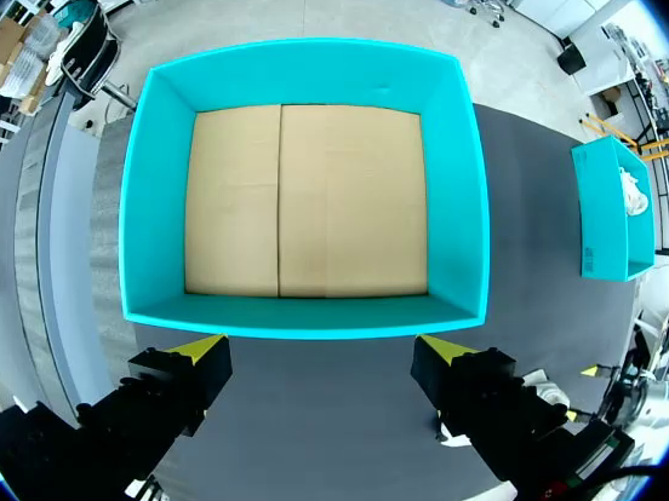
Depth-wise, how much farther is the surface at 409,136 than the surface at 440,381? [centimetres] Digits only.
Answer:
26.6
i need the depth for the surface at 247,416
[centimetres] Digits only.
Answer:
34.7
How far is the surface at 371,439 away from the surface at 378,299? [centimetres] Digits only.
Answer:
27.1
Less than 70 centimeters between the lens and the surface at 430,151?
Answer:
yes
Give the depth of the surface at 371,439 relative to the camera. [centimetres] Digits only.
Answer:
36.0
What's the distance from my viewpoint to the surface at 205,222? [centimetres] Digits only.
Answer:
33.1
